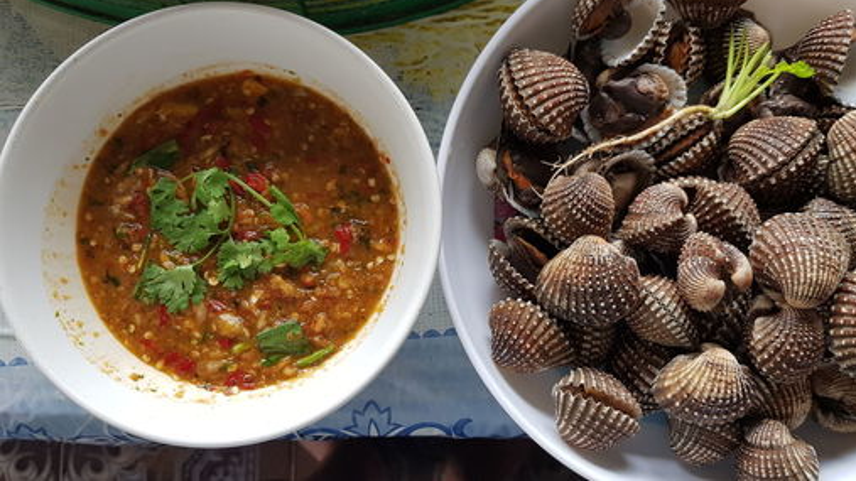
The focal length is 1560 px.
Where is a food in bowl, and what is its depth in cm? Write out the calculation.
Location: (238, 230)
Opposite edges: (90, 294), (384, 166)
Apparent size = √((384 − 90)² + (294 − 166)²) = 321 px
True size ≈ 10.8 cm
Depth = focal length × true size ÷ apparent size = 1560 × 10.8 ÷ 321 = 52.5 cm
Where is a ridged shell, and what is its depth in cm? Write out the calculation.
Location: (590, 284)
Opposite edges: (536, 286), (639, 282)
Apparent size = √((639 − 536)² + (286 − 282)²) = 103 px
True size ≈ 3.3 cm
Depth = focal length × true size ÷ apparent size = 1560 × 3.3 ÷ 103 = 50.0 cm
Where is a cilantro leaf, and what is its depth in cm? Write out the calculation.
Location: (171, 287)
Opposite edges: (139, 284), (206, 289)
Apparent size = √((206 − 139)² + (289 − 284)²) = 67 px
True size ≈ 2.3 cm
Depth = focal length × true size ÷ apparent size = 1560 × 2.3 ÷ 67 = 53.6 cm
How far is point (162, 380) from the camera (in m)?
0.523
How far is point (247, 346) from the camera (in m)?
0.524
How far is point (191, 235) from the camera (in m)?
0.517
